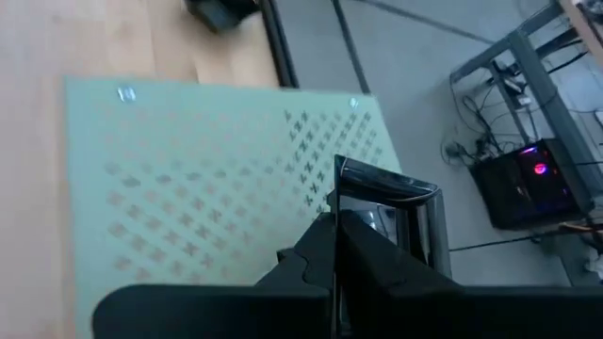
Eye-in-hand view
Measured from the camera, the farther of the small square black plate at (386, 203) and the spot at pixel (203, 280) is the spot at pixel (203, 280).
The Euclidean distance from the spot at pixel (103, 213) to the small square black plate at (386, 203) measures 13.2 centimetres.
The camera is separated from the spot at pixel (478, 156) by 223.2 centimetres.
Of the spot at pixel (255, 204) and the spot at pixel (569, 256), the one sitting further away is the spot at pixel (569, 256).
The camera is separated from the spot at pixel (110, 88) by 16.7 centimetres.
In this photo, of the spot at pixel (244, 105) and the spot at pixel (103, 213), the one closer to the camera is the spot at pixel (103, 213).
